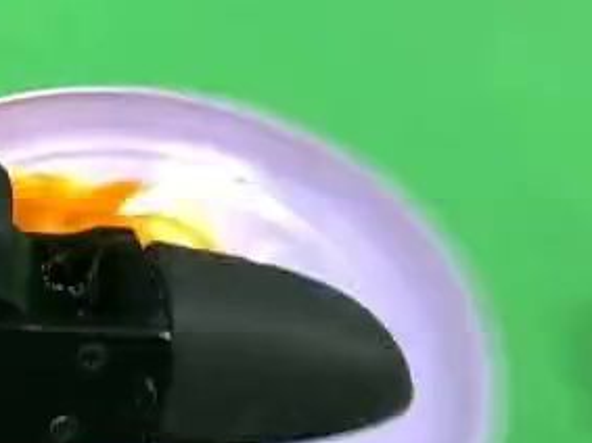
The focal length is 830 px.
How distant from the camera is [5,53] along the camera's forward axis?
13.49 inches

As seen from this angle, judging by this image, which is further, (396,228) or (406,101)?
(406,101)

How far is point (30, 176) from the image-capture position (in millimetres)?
273

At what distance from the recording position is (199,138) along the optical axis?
30.5 centimetres

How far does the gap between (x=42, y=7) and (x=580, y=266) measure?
260mm

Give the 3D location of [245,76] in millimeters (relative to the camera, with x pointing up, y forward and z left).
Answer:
(66, 372, 23)

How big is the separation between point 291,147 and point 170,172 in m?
0.045

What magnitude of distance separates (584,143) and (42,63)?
24.9 centimetres

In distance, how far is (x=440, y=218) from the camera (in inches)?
13.08

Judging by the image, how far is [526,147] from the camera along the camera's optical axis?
385 mm

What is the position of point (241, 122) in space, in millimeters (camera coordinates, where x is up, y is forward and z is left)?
(37, 307, 21)

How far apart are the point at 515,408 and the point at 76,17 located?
0.251 m

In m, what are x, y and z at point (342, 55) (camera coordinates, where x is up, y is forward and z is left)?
(0.082, 0.407, -0.022)

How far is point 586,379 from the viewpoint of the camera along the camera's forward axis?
292 mm

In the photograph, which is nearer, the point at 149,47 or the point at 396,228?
the point at 396,228

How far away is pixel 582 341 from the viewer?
0.303 metres

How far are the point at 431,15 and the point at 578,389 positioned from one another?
0.242 metres

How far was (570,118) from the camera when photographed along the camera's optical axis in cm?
41.3

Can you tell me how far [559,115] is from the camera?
0.413 metres

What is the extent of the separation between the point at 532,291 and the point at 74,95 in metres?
0.180
